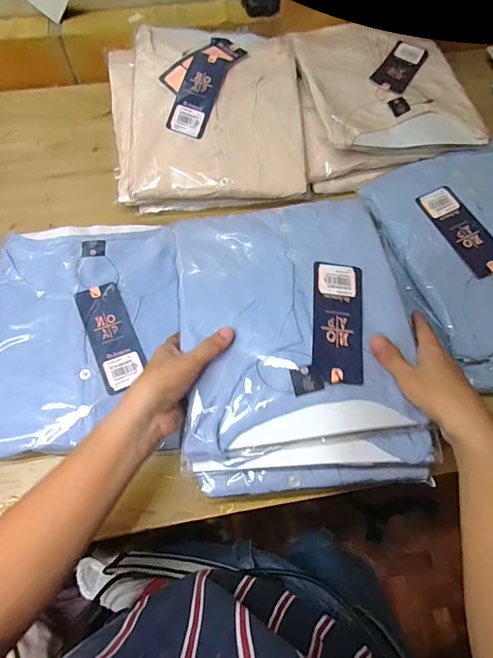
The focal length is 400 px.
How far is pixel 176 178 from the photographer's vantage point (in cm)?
47.5

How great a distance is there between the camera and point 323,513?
3.592 ft

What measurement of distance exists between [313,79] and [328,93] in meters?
0.036

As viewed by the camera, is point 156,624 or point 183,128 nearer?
point 156,624

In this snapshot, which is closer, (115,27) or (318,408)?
(318,408)

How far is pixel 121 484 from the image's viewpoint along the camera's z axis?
0.300 m

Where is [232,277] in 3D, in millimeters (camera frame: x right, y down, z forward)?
(-14, -48, 382)

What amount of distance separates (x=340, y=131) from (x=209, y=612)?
0.488 metres

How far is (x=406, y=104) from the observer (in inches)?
19.78

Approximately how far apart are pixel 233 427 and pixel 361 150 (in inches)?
14.38

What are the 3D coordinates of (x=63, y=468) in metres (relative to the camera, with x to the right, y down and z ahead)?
(-0.133, 0.101, 0.295)

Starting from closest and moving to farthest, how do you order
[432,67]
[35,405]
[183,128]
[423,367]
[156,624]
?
[156,624]
[423,367]
[35,405]
[183,128]
[432,67]

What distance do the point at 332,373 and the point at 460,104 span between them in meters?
0.421

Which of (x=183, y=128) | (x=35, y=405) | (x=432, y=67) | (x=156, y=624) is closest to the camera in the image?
(x=156, y=624)

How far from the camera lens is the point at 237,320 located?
1.199 ft

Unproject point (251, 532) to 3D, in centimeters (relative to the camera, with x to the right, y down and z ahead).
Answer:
(1.4, 56.2, 111.7)

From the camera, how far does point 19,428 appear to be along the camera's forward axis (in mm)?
381

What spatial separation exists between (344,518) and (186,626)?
94.2 cm

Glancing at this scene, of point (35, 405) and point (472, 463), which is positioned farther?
point (35, 405)

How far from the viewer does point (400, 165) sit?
0.512 meters

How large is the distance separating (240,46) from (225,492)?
0.546 m

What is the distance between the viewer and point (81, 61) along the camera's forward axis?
0.587 m

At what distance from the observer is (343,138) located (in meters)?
0.468
